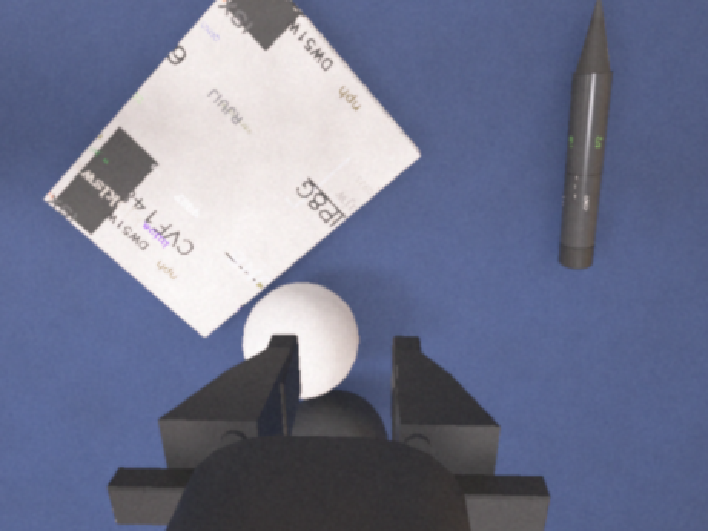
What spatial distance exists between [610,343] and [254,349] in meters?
0.22

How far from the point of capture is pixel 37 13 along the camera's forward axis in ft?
0.86

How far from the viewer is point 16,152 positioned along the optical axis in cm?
29.6

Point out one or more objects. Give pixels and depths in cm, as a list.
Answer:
- ball (315, 330): 26.4 cm
- book (232, 157): 27.2 cm
- marker (585, 146): 24.7 cm

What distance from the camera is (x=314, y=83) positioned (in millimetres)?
252

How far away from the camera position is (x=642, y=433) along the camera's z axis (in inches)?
13.53

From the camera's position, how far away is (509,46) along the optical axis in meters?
0.25

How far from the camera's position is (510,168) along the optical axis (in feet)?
0.90

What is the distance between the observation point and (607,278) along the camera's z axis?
297 mm

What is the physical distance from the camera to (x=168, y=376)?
1.173ft

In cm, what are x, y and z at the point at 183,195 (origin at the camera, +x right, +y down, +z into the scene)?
(-9.6, -4.0, 28.4)

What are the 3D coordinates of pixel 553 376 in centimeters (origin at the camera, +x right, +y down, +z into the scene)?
(13.5, 7.5, 33.0)

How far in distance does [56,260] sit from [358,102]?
220 mm
